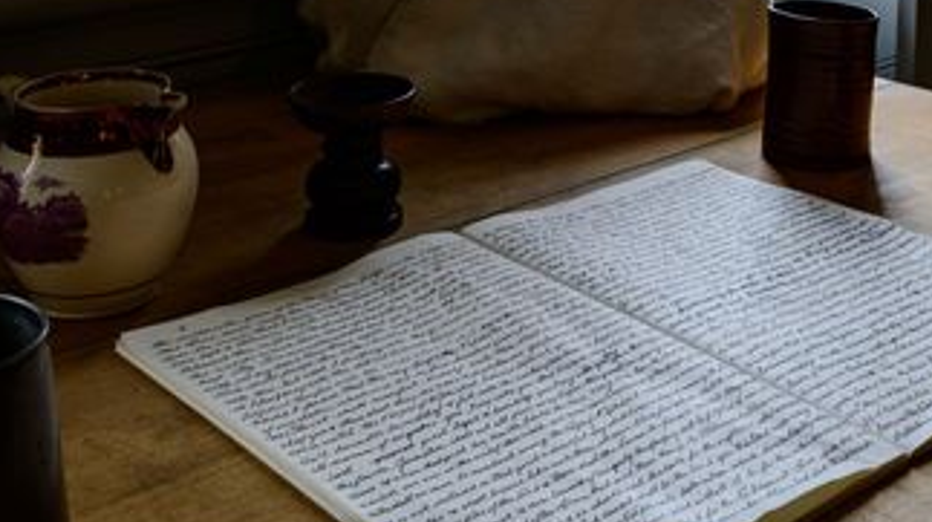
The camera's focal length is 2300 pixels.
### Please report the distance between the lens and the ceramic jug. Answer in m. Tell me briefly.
Around 1.22 meters.

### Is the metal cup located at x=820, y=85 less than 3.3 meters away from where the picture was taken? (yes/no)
yes

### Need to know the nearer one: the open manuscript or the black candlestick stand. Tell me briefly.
The open manuscript, by the look of it.

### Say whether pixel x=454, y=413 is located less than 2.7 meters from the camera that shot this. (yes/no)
yes

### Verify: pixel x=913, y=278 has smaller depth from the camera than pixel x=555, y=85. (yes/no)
yes

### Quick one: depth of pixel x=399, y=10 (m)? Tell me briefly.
Depth: 1.59 meters.

